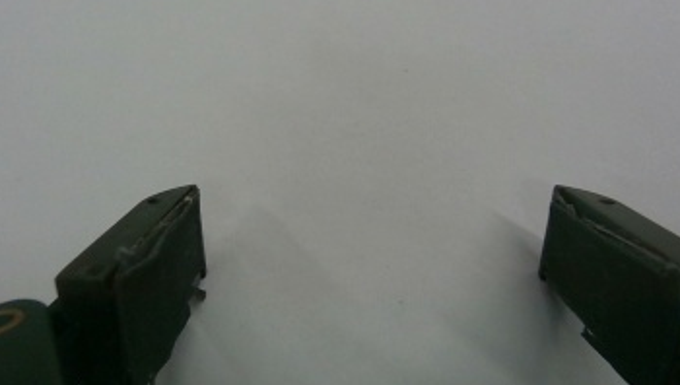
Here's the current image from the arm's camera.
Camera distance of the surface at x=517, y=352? 4.0 inches
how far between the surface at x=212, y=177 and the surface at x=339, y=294 1.9 inches
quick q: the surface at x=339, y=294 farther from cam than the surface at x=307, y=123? no
